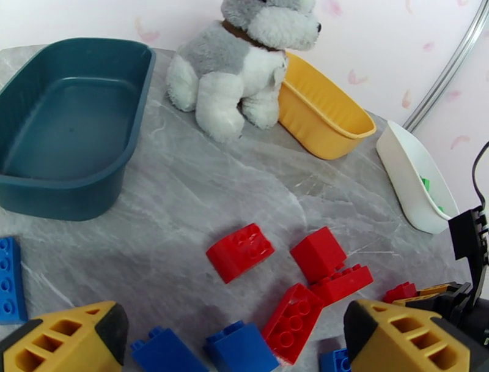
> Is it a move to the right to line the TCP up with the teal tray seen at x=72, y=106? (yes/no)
no
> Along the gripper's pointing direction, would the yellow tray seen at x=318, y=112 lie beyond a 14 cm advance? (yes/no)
yes
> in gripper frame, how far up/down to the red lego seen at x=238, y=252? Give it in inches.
down 2.0
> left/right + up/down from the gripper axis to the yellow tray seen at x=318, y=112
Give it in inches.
right 4.0, up 1.3
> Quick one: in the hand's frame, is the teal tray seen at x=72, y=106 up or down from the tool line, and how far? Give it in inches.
up 2.4
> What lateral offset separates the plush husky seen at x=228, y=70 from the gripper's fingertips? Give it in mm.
left 11
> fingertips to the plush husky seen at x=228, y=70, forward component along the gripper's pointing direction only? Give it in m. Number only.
0.229
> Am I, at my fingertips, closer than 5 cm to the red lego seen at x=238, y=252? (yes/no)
no
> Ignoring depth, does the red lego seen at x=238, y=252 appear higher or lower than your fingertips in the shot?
higher
